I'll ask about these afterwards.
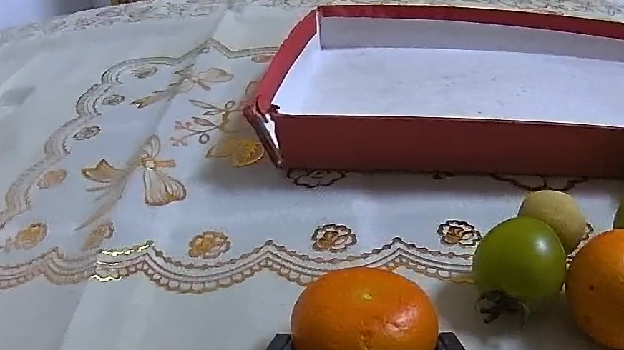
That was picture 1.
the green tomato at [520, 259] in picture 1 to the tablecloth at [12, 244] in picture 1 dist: 227 millimetres
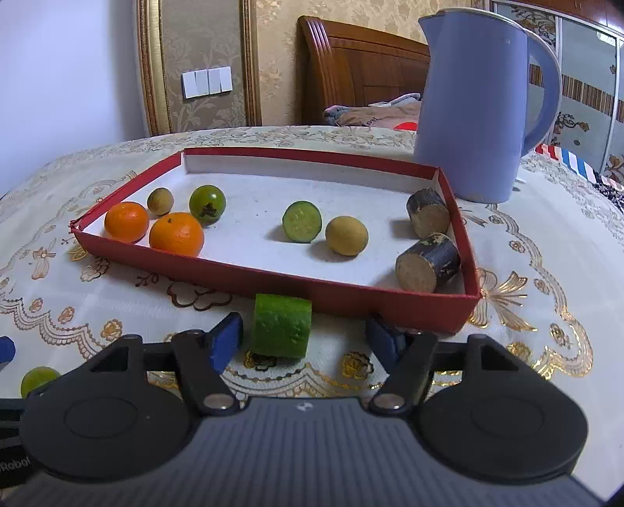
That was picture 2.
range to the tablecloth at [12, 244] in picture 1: 218 millimetres
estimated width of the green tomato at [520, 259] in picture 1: 32 millimetres
